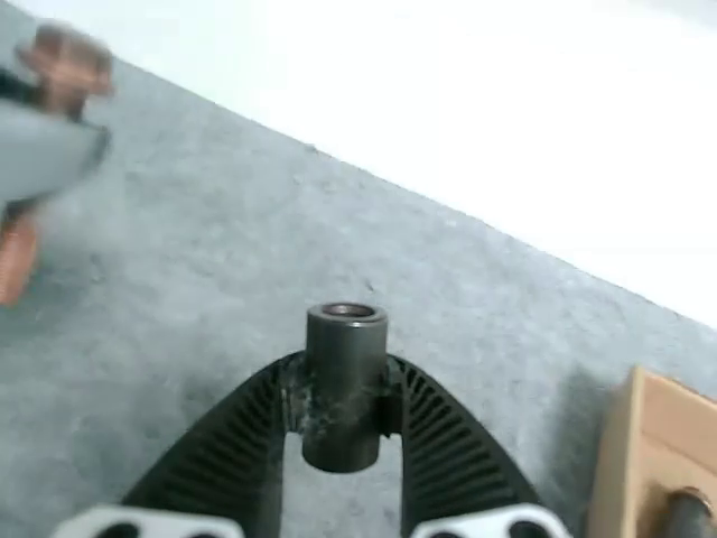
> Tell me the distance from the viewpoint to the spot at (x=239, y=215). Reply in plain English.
Estimated at 14.8 inches.
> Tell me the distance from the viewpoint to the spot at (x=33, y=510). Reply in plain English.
Estimated at 7.2 inches.
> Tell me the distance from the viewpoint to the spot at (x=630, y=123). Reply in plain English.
Estimated at 16.1 inches.
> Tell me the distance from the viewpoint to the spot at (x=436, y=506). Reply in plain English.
Estimated at 3.2 inches.
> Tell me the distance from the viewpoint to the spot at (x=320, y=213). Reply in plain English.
Estimated at 16.3 inches.
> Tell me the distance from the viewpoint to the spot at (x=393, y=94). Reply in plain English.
Estimated at 18.4 inches.
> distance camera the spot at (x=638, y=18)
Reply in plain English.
14.9 inches or so.
